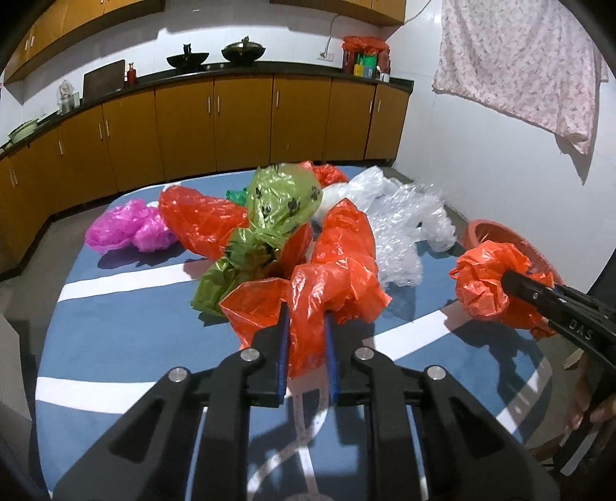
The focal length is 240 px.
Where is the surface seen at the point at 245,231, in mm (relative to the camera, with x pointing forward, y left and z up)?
(155, 42, 14)

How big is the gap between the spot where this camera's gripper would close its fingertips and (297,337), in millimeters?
26

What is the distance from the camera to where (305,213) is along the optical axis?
204 mm

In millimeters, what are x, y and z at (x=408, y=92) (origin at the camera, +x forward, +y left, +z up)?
(1538, -859, 1349)

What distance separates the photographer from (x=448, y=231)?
0.269m

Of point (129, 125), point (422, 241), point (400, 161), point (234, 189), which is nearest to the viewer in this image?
point (422, 241)

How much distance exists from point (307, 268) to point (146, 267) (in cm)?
20.9

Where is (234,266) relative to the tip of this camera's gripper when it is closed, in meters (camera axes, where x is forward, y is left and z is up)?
(0.031, 0.051, 0.025)

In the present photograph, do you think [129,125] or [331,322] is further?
[129,125]

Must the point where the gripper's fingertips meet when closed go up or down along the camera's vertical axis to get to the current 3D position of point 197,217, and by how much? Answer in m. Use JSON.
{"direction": "up", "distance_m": 0.066}

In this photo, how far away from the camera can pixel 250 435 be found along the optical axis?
0.120 m

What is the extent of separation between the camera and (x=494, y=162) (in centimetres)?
108.3

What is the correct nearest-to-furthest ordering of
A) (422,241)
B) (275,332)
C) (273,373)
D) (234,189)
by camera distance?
(273,373)
(275,332)
(422,241)
(234,189)

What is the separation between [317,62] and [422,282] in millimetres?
2228

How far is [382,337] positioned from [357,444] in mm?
96

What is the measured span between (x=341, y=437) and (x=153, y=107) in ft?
5.442

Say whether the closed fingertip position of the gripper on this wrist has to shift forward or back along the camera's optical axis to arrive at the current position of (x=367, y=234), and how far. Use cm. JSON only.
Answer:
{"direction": "forward", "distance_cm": 3.4}

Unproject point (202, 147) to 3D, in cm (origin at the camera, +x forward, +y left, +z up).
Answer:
(133.9, 68.9, 68.9)

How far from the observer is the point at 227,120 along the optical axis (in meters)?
1.286

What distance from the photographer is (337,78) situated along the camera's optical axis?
132.3 cm

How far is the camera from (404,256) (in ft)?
0.700

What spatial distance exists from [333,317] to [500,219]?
163.7cm

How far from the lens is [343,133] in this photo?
1645 mm

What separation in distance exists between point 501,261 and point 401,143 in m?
2.074

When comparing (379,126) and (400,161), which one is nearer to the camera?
(379,126)

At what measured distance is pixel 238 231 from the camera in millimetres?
155

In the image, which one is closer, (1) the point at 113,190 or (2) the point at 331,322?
(2) the point at 331,322
